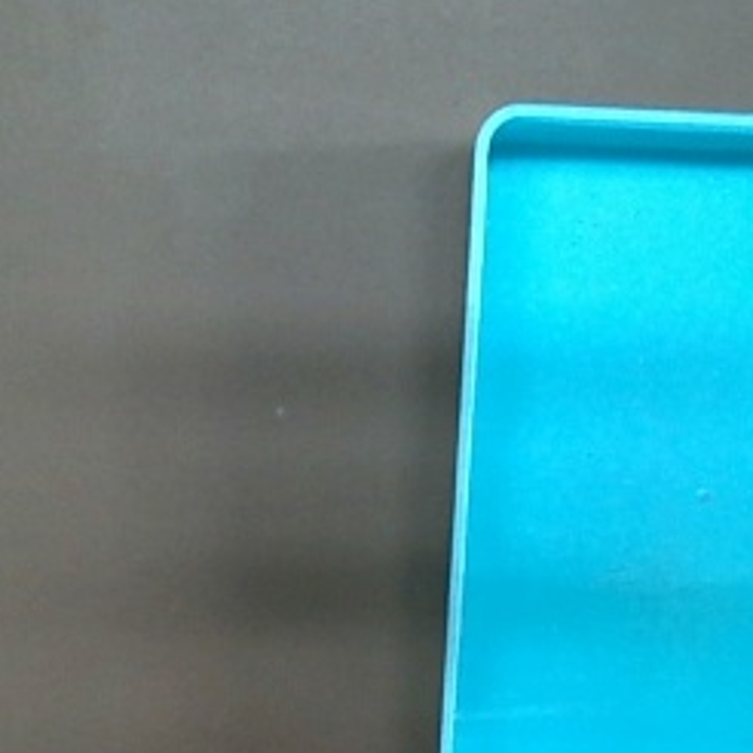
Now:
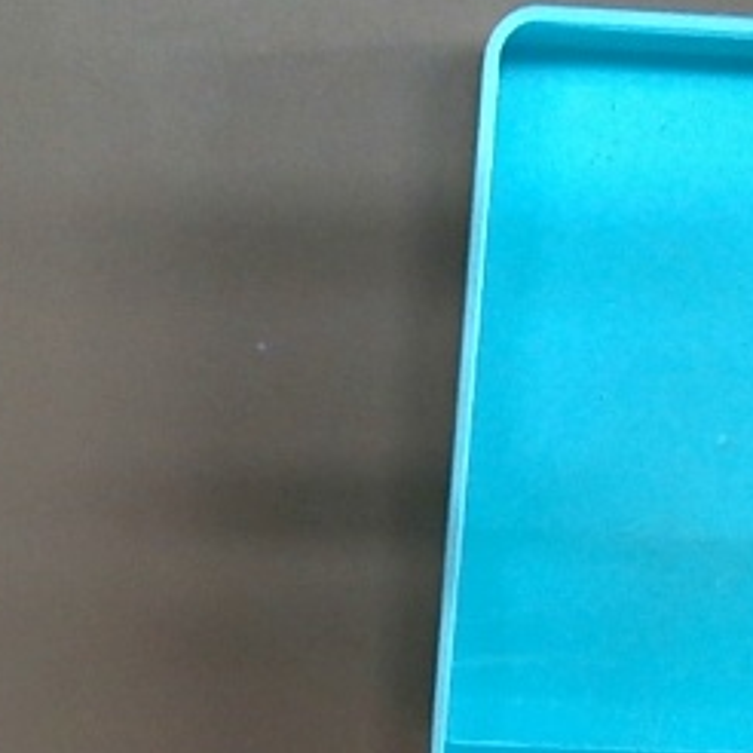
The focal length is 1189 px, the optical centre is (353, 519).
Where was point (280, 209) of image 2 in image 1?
[297, 289]
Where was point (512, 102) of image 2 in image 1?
[500, 192]
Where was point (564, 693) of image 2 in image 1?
[564, 735]
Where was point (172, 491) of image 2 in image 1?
[199, 546]
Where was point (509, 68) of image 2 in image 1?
[497, 162]
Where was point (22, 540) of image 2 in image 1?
[60, 593]
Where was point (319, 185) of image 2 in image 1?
[332, 267]
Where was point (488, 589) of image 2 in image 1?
[490, 636]
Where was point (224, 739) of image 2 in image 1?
out of view
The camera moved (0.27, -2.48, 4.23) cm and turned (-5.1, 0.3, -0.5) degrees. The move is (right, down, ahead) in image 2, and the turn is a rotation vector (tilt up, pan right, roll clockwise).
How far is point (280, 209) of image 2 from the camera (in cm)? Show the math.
Match in image 1: (297, 289)
Lens distortion: small
Without the rotation = (297, 289) rotated by (5.1, -0.3, 0.5) degrees = (292, 176)
Parallax in y = 176 - 209 = -33 px
Pixels from centre = 176 - 519 = -343 px
Depth = (focal length * move down - pixels from centre * move ahead) / parallax = (1189 * (-2.48) - (-343) * 4.23) / (-33) = (-2948.72 - (-1450.89)) / (-33) = -1497.83 / (-33) = 45.4 cm
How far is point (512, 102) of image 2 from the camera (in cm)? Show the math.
Match in image 1: (500, 192)
Lens distortion: small
Without the rotation = (500, 192) rotated by (5.1, -0.3, 0.5) degrees = (501, 77)
Parallax in y = 77 - 102 = -25 px
Pixels from centre = 77 - 519 = -442 px
Depth = (focal length * move down - pixels from centre * move ahead) / parallax = (1189 * (-2.48) - (-442) * 4.23) / (-25) = (-2948.72 - (-1869.66)) / (-25) = -1079.06 / (-25) = 43.2 cm
